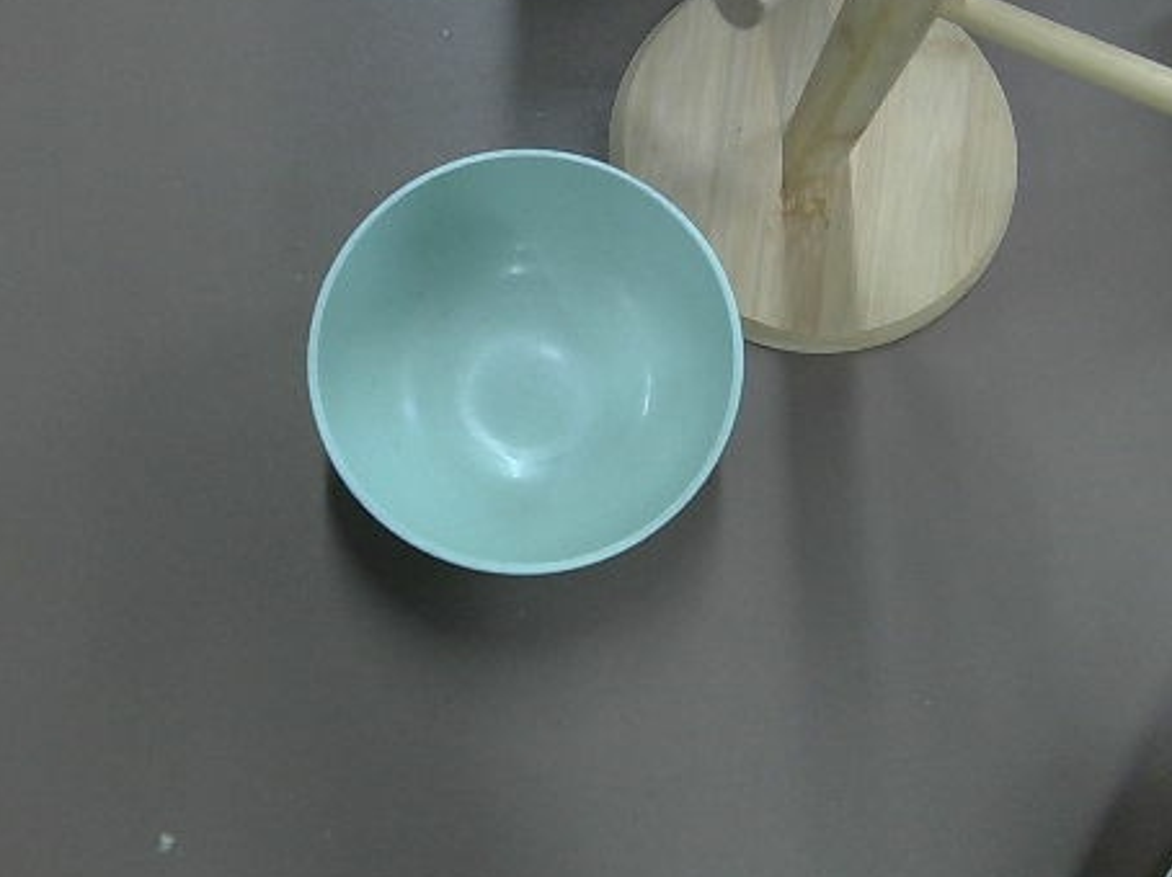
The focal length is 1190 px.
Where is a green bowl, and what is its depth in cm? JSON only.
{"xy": [527, 344], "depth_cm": 41.8}
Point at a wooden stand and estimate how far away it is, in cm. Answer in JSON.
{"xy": [809, 107], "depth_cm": 38.9}
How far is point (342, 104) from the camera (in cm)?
44.7
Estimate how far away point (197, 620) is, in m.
0.402
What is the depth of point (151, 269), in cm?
43.1
